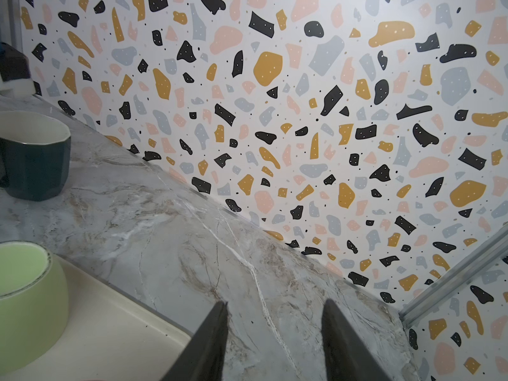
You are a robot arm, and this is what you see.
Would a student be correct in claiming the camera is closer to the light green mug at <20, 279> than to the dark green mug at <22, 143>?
yes
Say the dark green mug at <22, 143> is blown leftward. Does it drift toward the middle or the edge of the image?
the edge
